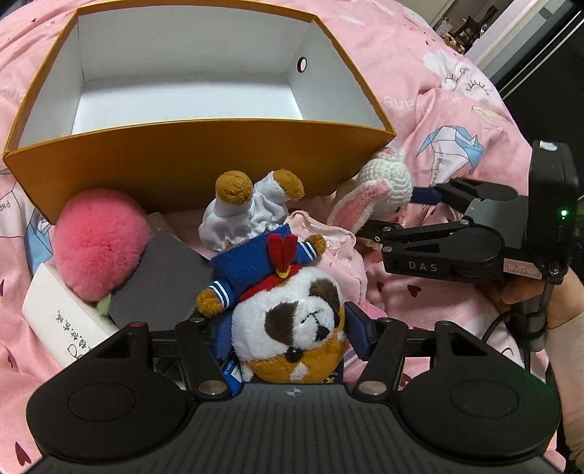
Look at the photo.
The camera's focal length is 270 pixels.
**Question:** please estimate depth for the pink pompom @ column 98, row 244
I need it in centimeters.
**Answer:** 14.0 cm.

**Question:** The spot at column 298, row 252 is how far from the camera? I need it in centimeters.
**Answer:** About 14.0 cm from the camera.

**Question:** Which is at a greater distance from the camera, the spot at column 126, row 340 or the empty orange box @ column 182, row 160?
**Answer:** I think the empty orange box @ column 182, row 160.

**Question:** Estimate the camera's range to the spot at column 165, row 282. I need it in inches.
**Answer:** I'd estimate 6.3 in.

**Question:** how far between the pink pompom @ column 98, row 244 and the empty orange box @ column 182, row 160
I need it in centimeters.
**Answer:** That's roughly 7.8 cm.

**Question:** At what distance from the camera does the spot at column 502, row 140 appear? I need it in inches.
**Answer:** I'd estimate 10.6 in.

